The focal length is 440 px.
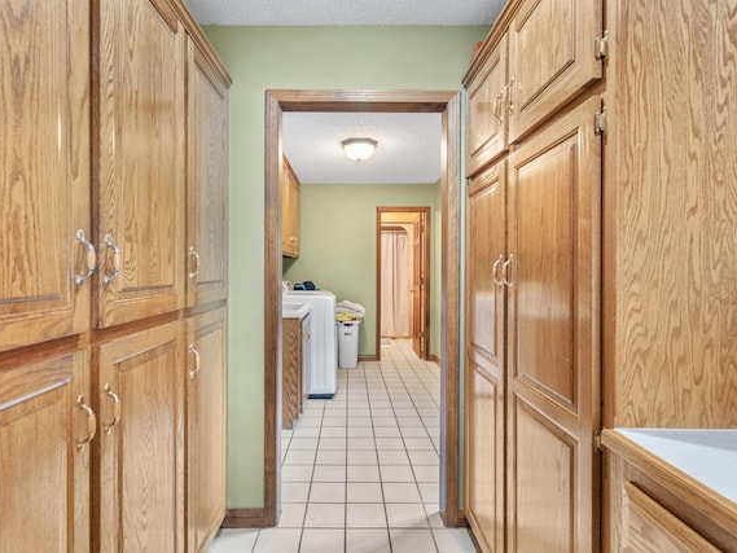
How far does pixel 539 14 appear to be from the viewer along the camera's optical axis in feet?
4.27

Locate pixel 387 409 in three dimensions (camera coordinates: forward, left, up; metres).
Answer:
(3.93, -0.17, -1.18)

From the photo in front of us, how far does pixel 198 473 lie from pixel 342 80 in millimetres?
1847

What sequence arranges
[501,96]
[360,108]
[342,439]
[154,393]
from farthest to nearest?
[342,439], [360,108], [501,96], [154,393]

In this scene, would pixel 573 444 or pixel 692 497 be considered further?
pixel 573 444

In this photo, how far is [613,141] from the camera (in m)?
0.97

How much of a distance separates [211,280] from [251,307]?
0.33 m

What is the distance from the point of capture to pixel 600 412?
3.31 feet

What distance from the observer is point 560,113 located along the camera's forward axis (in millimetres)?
1181

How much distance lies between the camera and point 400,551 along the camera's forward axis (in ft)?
6.46

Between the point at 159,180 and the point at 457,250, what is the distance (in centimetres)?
135

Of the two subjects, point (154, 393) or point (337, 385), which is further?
point (337, 385)

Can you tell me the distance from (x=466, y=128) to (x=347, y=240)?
3.86 meters

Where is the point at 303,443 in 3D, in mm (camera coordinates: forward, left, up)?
(3142, 462, -1186)

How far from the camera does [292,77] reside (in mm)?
2144

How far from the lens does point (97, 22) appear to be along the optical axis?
966mm

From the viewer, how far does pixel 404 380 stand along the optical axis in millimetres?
5007

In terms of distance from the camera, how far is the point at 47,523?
830 mm

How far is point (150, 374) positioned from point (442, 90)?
1.78 meters

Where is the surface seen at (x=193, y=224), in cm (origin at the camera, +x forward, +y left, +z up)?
(163, 65, 19)

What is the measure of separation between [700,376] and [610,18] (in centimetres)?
78

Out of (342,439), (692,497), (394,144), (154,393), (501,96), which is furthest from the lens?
(394,144)

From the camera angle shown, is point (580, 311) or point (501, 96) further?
point (501, 96)
